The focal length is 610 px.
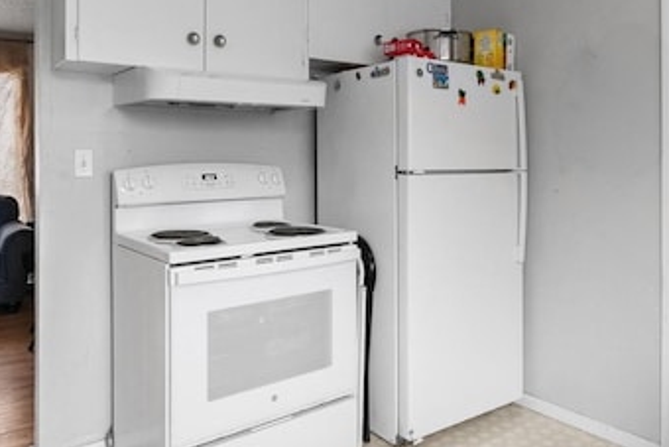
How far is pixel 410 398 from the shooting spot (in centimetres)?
256

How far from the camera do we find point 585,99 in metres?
2.58

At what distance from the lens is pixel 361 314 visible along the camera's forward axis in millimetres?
2551

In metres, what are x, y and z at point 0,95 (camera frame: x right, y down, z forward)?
(-2.94, -1.16, 5.73)

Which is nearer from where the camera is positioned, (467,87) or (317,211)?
(467,87)

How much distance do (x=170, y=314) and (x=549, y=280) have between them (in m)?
1.71

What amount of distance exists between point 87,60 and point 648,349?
2431mm

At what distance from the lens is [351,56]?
112 inches

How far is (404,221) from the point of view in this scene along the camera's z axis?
2.50 metres

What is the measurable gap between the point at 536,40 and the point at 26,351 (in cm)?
372

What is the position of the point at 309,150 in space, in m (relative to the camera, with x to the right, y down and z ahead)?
(-0.11, -0.37, 3.06)

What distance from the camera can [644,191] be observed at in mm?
2379

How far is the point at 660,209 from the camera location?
2.32 meters

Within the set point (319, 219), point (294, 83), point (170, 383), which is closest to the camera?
point (170, 383)

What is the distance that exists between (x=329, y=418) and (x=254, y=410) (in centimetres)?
34

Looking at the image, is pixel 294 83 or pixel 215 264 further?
pixel 294 83

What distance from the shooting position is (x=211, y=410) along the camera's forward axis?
2.18 metres

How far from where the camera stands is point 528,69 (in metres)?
2.83

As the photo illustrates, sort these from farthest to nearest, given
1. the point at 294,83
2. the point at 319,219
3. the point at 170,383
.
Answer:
the point at 319,219
the point at 294,83
the point at 170,383

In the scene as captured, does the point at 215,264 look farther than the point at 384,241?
No

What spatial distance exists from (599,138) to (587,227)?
40 centimetres

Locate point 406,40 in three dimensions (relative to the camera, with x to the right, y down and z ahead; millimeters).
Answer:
(326, -821, 2656)

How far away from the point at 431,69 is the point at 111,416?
76.4 inches
